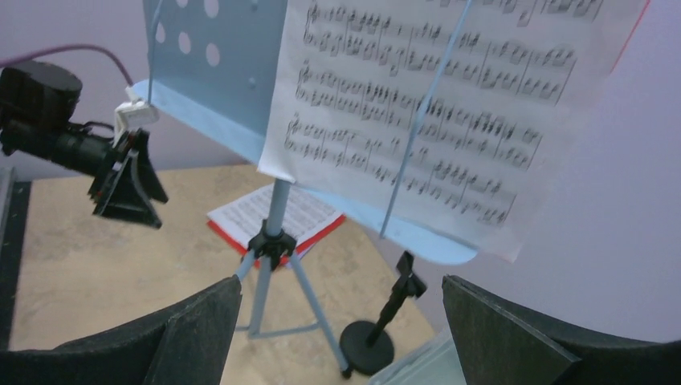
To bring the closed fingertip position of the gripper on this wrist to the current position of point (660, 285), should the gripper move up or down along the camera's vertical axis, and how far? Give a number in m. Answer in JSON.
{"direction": "down", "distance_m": 0.076}

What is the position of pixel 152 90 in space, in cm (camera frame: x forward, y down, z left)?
(37.8, -11.7, 21.3)

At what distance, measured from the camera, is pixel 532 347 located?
0.076 meters

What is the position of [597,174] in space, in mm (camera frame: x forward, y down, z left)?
(490, -32, -357)

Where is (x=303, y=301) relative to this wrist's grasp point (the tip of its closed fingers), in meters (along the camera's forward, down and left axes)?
(0.573, 0.182, 0.088)

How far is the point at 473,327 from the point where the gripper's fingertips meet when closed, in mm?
56

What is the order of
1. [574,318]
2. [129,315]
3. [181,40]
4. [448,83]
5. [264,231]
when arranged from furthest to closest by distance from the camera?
1. [129,315]
2. [574,318]
3. [264,231]
4. [181,40]
5. [448,83]

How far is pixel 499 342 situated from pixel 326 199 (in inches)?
7.72

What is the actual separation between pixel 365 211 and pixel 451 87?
0.352 feet

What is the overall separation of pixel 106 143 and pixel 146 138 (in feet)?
0.258

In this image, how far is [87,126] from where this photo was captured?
46.6cm

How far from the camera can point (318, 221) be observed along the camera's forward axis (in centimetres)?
91.0

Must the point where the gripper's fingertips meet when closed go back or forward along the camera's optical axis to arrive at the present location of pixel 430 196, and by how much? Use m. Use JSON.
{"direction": "forward", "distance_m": 0.104}

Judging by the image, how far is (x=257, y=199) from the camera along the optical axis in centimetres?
91.4

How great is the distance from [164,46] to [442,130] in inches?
12.24

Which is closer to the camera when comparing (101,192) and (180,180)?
(101,192)

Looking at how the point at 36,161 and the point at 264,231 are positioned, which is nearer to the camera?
the point at 264,231

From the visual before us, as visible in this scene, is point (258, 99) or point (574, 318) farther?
point (574, 318)

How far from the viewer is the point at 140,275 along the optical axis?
2.180ft

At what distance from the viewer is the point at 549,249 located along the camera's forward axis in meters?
0.544

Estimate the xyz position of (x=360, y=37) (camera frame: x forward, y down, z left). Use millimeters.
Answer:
(234, -108, -9)

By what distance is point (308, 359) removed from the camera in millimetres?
629

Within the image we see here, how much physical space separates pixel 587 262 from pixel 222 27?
55.5 cm

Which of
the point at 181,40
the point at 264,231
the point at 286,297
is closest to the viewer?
the point at 181,40

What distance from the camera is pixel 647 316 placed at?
1.452ft

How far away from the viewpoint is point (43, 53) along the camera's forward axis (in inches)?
25.45

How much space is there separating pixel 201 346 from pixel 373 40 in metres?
0.205
